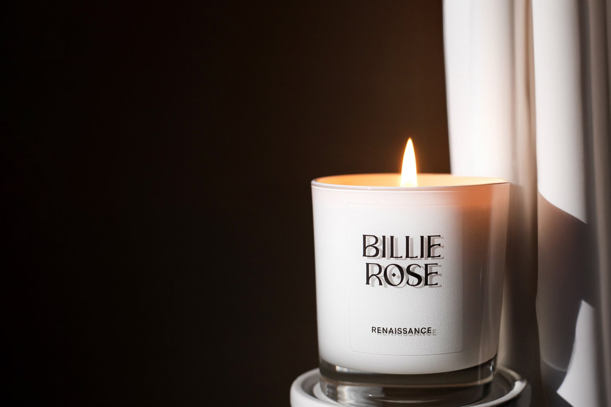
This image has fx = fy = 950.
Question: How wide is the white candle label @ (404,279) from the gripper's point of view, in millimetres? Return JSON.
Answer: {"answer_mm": 45}

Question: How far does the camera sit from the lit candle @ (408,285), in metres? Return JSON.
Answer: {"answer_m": 0.376}

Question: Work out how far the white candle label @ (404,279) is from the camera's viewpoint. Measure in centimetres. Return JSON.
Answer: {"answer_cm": 37.7}

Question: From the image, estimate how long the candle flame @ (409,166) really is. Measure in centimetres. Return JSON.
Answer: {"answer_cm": 2.0}

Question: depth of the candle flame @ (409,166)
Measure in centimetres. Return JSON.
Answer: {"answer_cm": 40.5}

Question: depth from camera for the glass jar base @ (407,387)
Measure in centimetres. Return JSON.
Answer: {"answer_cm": 37.9}

